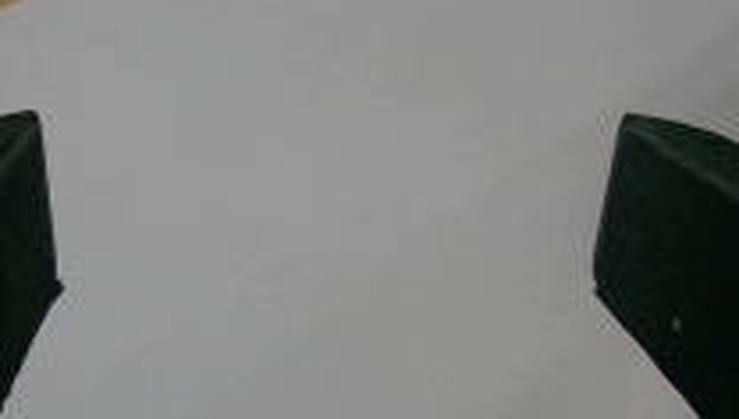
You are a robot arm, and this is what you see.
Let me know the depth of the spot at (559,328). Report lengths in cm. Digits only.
22.5
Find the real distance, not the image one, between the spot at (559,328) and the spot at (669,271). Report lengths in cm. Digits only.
12.9
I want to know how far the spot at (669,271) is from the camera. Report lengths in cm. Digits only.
9.9
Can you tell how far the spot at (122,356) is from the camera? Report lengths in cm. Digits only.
22.9
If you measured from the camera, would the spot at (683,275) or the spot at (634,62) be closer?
spot at (683,275)
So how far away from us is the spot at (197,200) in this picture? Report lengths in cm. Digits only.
28.2
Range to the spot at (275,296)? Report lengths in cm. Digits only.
24.3
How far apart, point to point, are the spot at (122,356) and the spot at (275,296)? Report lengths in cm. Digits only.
5.1
